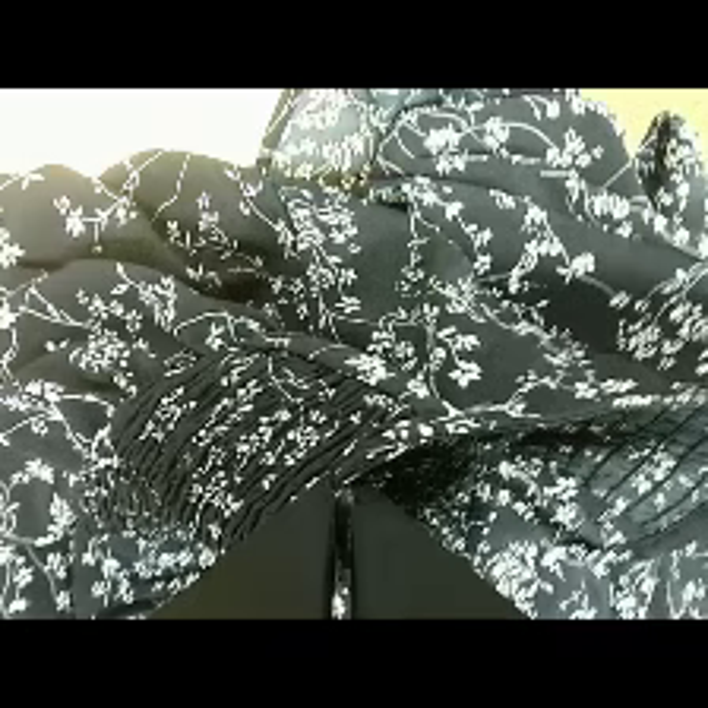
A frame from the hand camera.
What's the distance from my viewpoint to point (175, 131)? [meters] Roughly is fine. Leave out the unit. 0.31
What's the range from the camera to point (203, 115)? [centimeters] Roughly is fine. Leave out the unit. 31
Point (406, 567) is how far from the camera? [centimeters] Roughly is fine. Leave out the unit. 12
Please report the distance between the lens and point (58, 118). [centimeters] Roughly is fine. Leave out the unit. 29
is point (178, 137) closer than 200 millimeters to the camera nope
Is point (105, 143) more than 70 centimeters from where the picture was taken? nope
